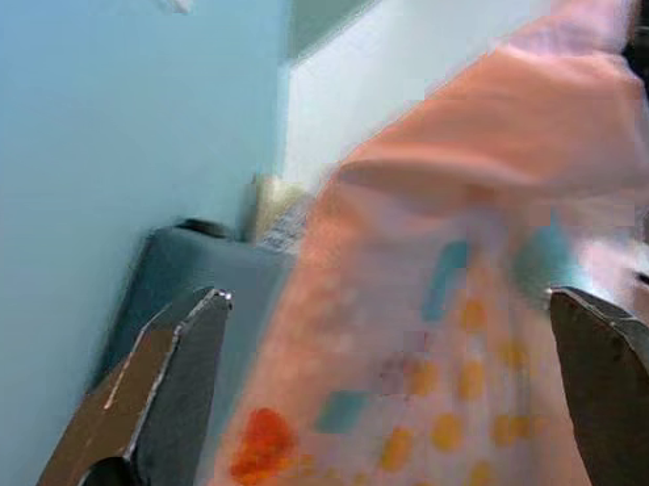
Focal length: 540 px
**Please compare point [610, 314] and point [124, 417] and say which is nearer to the camera.**
point [124, 417]

**Please compare point [197, 208] and point [581, 368] and say which is nearer to the camera.**
point [581, 368]

**Please compare point [629, 478] and point [573, 305] and say which is nearer to the camera.**
point [629, 478]

